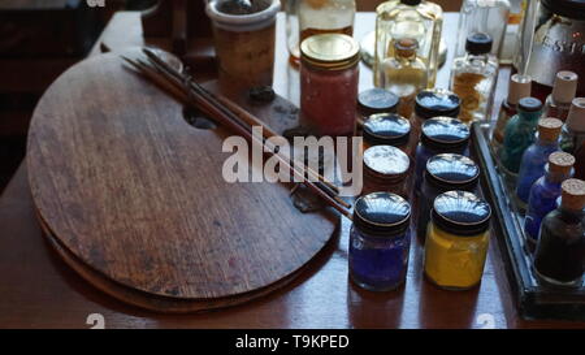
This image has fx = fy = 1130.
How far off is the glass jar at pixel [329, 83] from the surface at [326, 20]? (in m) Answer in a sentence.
The surface at [326, 20] and the glass jar at pixel [329, 83] sit about 0.190 meters from each other.
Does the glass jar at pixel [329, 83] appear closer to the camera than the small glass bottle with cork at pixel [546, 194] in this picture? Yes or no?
no
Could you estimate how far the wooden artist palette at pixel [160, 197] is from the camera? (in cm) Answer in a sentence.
The depth of the wooden artist palette at pixel [160, 197] is 102.7 centimeters.
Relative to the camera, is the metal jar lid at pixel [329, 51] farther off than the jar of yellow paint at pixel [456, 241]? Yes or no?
yes
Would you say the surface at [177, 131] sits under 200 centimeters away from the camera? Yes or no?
yes
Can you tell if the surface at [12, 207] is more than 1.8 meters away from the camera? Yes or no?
no
